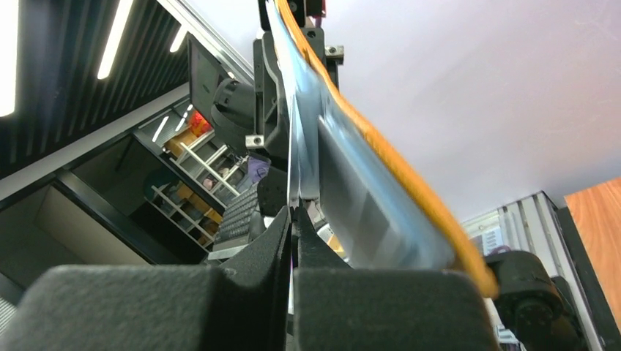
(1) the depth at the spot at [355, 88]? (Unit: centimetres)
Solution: 64.2
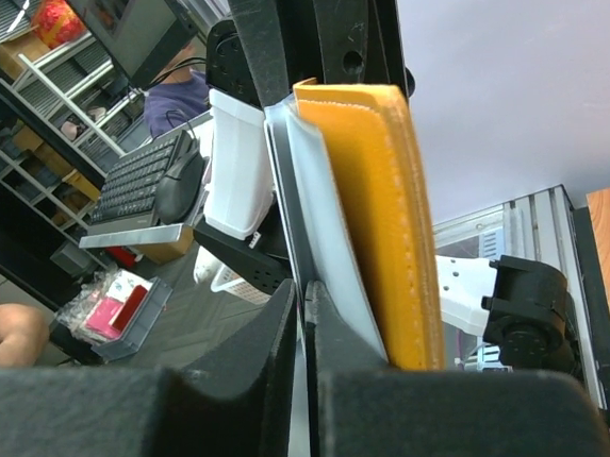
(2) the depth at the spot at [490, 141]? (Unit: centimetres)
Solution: 66.4
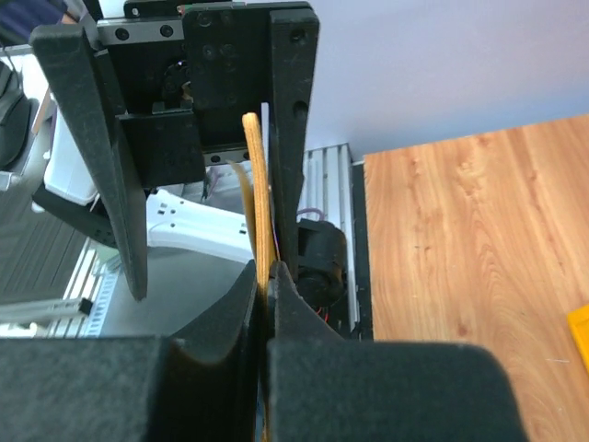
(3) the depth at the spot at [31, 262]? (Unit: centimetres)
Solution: 222.1
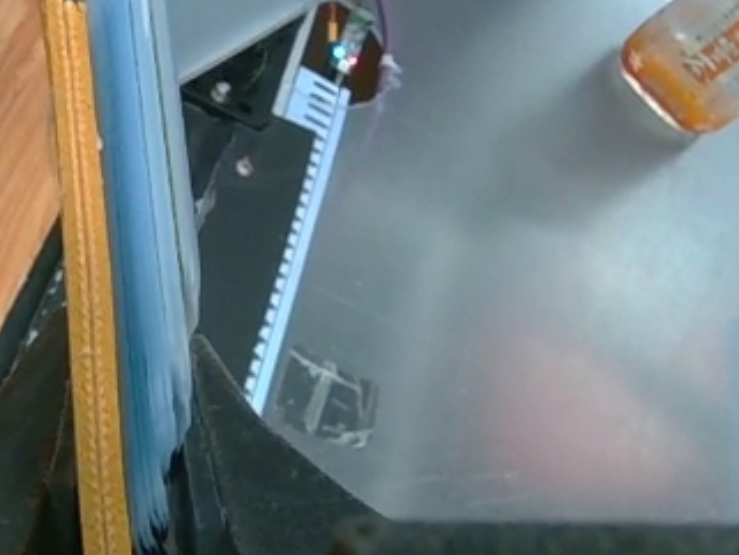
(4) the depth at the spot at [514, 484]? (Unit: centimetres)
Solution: 61.0
